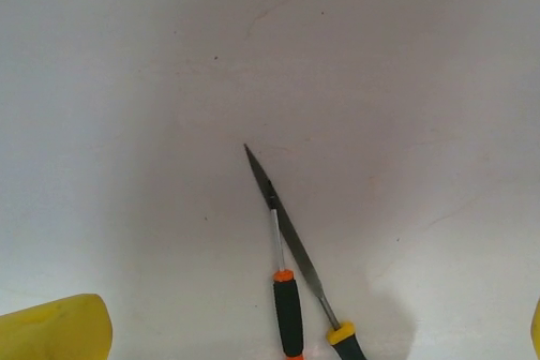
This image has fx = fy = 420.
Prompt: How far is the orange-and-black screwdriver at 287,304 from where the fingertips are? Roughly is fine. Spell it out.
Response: Fourteen centimetres

